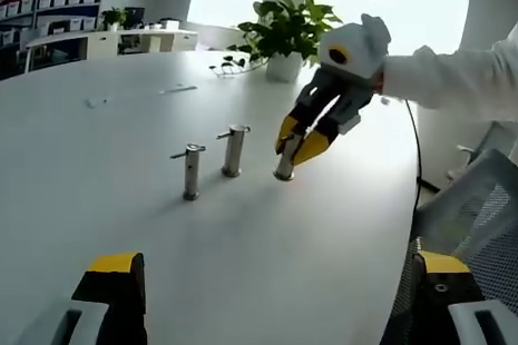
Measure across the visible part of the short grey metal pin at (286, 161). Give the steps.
Physical size ~ 6.1 cm
Opposite edges: (282, 179), (293, 133)
Size in pixels = sqrt((293 - 282)**2 + (179 - 133)**2) = 47 px
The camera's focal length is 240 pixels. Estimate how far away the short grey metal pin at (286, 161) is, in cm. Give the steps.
Depth = focal length * physical size / size in pixels = 240 * 6.1 / 47 = 31.1 cm
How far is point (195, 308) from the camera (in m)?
0.14
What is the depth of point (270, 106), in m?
0.59
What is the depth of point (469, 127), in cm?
174.2
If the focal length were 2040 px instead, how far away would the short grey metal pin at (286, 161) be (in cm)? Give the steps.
Depth = focal length * physical size / size in pixels = 2040 * 6.1 / 47 = 264.8 cm
